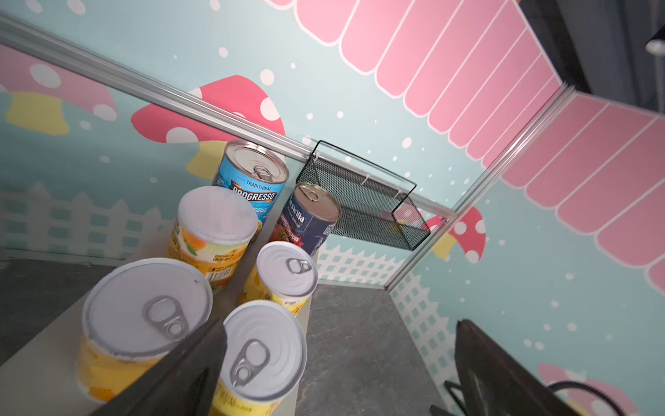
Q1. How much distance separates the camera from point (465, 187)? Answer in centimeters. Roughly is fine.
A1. 88

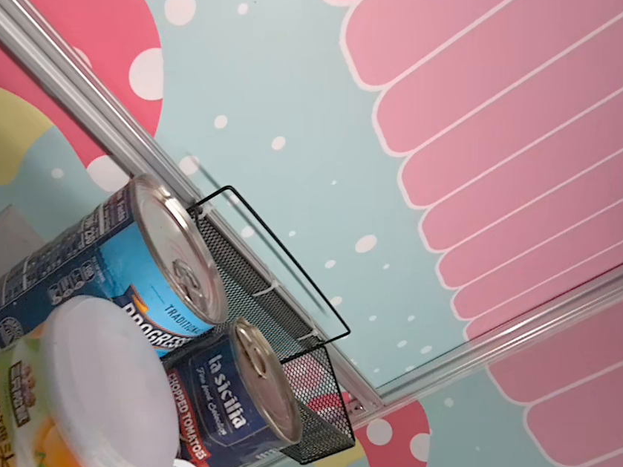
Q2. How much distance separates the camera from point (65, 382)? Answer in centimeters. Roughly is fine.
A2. 15

